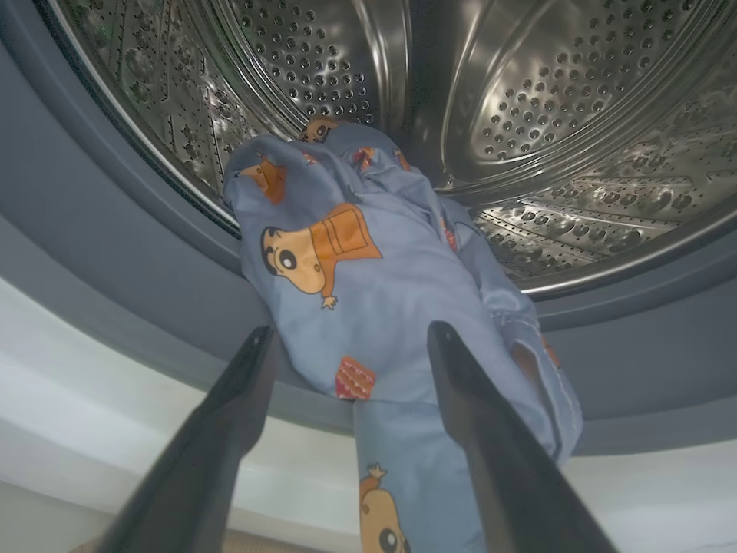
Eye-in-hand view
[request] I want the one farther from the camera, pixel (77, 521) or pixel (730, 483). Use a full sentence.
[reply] When pixel (77, 521) and pixel (730, 483) are compared by camera distance, the farther is pixel (77, 521).
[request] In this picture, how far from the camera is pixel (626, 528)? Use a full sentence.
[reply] As far as I can tell, pixel (626, 528) is 15.4 cm from the camera.
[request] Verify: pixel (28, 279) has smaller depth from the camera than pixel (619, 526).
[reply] Yes
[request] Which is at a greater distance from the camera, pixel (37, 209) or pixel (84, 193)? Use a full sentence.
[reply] Between pixel (37, 209) and pixel (84, 193), the object deeper in the scene is pixel (84, 193).
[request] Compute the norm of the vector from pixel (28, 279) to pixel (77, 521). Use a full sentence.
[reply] The distance of pixel (28, 279) from pixel (77, 521) is about 12.1 cm.
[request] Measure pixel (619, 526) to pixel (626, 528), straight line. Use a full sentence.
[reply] The vector from pixel (619, 526) to pixel (626, 528) has a length of 0.3 cm.
